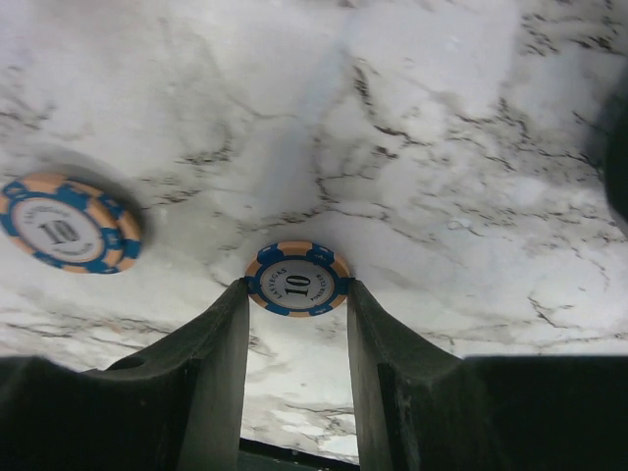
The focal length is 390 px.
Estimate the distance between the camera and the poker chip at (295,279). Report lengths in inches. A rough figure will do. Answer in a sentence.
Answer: The camera's distance to the poker chip at (295,279) comes out to 6 inches.
